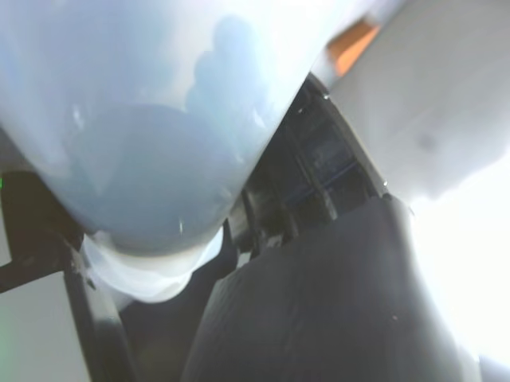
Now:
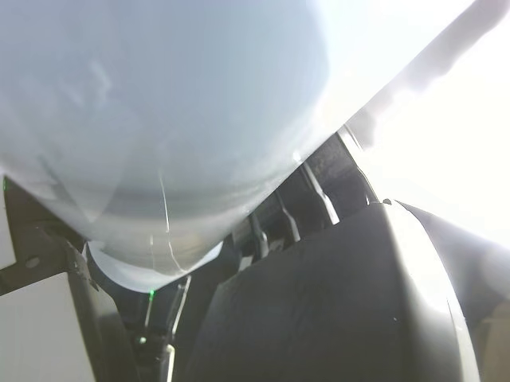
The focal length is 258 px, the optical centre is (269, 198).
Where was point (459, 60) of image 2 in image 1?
[453, 196]
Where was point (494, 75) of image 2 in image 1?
[478, 211]
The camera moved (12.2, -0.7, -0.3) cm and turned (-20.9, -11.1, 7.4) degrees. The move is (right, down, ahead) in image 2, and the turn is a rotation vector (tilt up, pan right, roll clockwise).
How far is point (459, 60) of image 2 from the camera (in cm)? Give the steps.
Match in image 1: (453, 196)
Lens distortion: small
Corrected for the turn = (453, 196) rotated by (20.9, 11.1, -7.4) degrees = (559, 50)
Shift in x = 559 − 459 = 100 px
Pixels from centre = 559 − 269 = 290 px
Depth = (focal length × move right − pixels from centre × move ahead) / shift = (258 × 12.2 − 290 × (-0.3)) / 100 = (3147.6 − (-87)) / 100 = 3234.6 / 100 = 32.3 cm
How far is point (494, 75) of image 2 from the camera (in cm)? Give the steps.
Match in image 1: (478, 211)
Lens distortion: small
Corrected for the turn = (478, 211) rotated by (20.9, 11.1, -7.4) degrees = (594, 65)
Shift in x = 594 − 494 = 100 px
Pixels from centre = 594 − 269 = 325 px
Depth = (focal length × move right − pixels from centre × move ahead) / shift = (258 × 12.2 − 325 × (-0.3)) / 100 = (3147.6 − (-97.5)) / 100 = 3245.1 / 100 = 32.5 cm
